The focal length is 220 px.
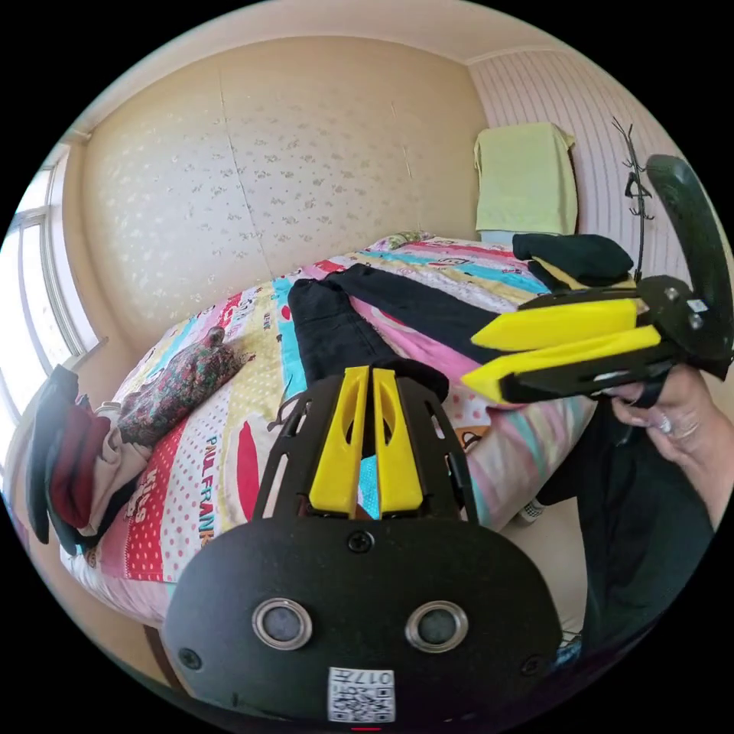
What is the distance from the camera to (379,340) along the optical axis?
0.479 m

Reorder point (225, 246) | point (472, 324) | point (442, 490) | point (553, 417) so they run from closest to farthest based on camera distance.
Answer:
point (442, 490) < point (553, 417) < point (472, 324) < point (225, 246)

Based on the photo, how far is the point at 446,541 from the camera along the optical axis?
46mm

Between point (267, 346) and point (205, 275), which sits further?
point (205, 275)

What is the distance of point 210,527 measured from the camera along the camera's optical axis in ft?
0.675

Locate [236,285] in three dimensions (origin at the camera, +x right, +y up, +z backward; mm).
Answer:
(-1121, 760, -1498)

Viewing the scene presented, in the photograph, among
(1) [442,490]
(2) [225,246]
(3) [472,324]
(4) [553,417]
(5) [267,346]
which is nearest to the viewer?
(1) [442,490]

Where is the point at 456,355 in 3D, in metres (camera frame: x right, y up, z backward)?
(0.168, 0.044, -0.407)

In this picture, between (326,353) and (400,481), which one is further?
(326,353)

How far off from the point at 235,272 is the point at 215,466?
174.6 cm

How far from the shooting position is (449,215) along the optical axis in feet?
5.977

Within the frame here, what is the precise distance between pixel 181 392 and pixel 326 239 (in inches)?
66.41

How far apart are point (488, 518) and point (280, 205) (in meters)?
2.070

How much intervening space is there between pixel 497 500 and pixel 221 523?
1.191 feet

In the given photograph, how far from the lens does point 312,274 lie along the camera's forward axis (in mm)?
1420

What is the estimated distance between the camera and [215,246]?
1.256 meters

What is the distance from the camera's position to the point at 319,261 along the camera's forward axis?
1.684 metres

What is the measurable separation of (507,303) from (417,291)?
0.939ft

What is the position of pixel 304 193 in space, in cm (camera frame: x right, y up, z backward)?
(-53.8, 147.0, -131.6)

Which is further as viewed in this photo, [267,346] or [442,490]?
[267,346]

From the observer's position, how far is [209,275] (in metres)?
1.352

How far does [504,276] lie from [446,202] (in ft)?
5.673

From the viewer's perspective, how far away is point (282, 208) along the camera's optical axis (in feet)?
4.335
